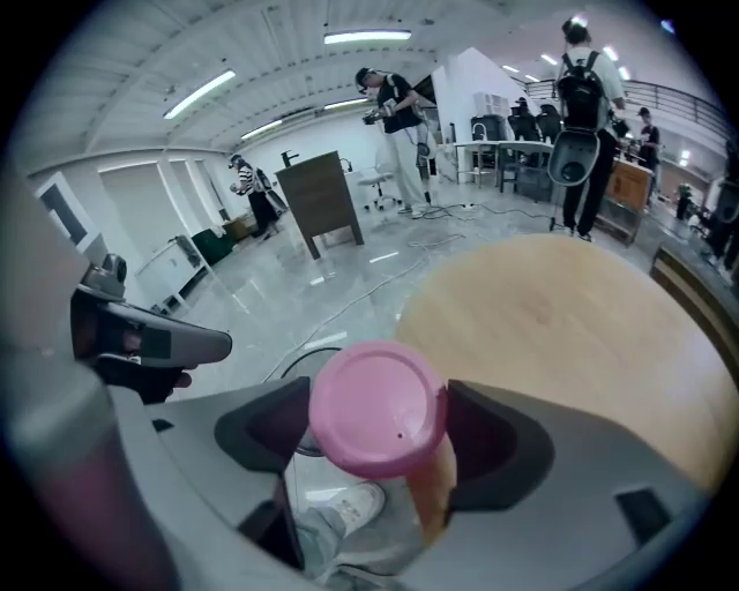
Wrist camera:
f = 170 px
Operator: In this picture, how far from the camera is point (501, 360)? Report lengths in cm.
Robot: 12.2
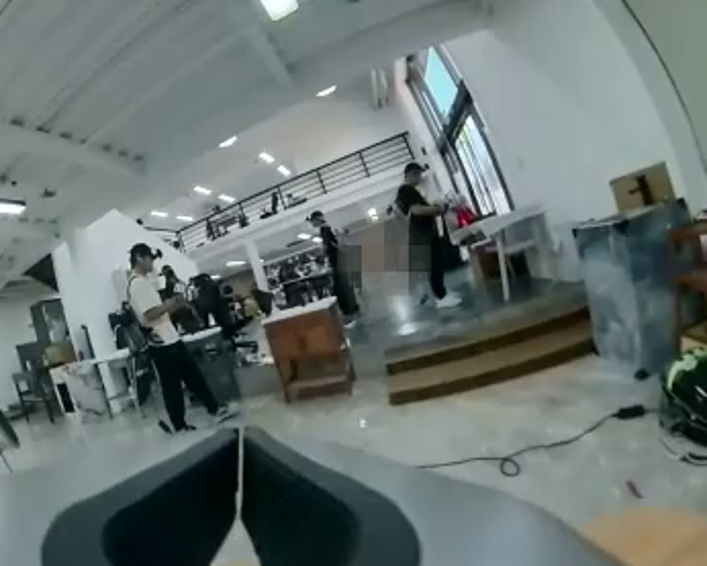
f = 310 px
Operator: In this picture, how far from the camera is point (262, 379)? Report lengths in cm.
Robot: 280.2
